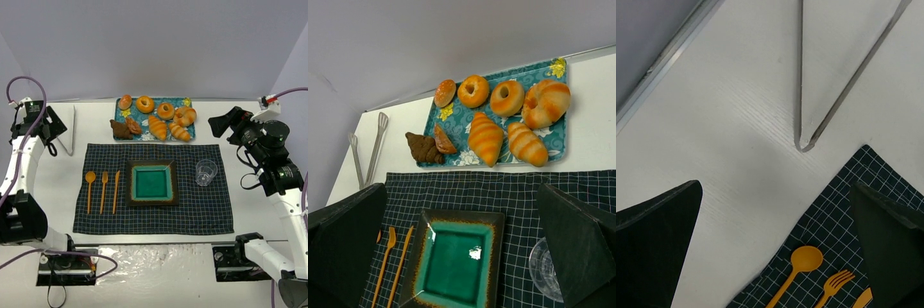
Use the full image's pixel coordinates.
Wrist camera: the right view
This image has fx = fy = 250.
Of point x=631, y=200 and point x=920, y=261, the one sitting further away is point x=631, y=200.
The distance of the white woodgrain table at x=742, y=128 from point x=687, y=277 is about 211 mm.
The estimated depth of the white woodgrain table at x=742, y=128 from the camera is 329 mm.
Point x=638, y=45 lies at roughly 302 mm from the camera.
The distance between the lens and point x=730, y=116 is 327 mm.
